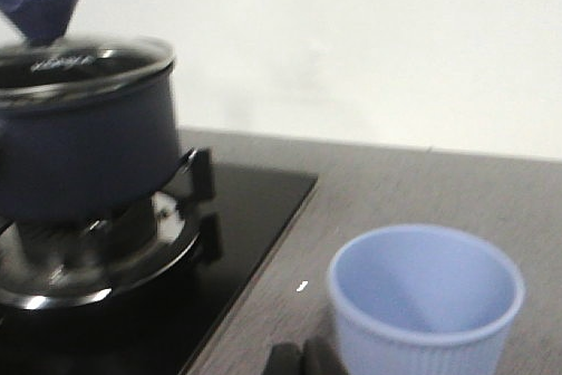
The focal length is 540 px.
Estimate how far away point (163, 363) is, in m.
0.35
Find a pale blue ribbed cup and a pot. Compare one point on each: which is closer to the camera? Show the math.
Pale blue ribbed cup: at (427, 297), depth ≈ 28.6 cm
Pot: at (60, 130), depth ≈ 34.2 cm
Compare the depths: 28.6 < 34.2
Closer: pale blue ribbed cup
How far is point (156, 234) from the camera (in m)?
0.46
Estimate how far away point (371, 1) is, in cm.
56.1
